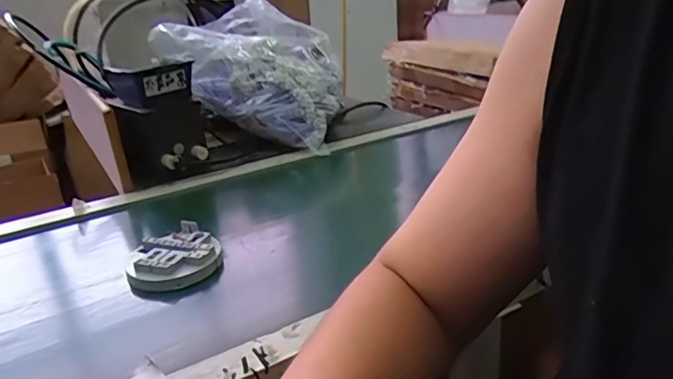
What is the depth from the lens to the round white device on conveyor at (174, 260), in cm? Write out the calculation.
Opposite edges: (129, 284), (217, 238)
Actual span parallel to the image plane ≈ 11.2 cm
Apparent span = √((217 - 129)² + (284 - 238)²) = 99 px
Focal length ≈ 530 px
Depth = focal length × actual span / apparent span = 530 × 11.2 / 99 = 60.0 cm
